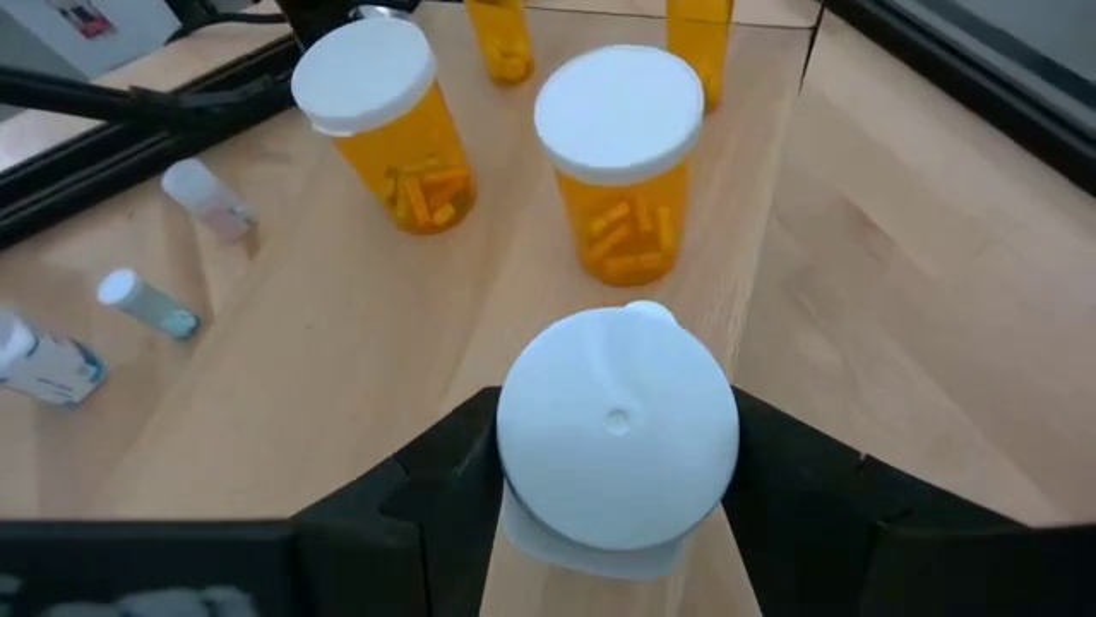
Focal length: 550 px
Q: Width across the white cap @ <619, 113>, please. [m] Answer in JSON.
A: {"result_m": 0.044}
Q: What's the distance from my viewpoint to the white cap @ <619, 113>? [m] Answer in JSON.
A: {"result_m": 0.143}
